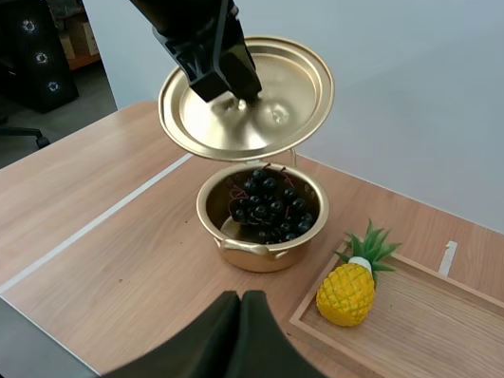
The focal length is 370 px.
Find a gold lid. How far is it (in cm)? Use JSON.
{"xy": [223, 127], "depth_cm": 35.1}
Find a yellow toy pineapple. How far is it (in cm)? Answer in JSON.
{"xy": [345, 293], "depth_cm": 37.9}
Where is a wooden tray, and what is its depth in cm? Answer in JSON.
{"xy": [464, 357], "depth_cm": 39.3}
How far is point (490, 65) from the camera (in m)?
0.434
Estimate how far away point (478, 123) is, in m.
0.478
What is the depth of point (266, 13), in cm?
54.1
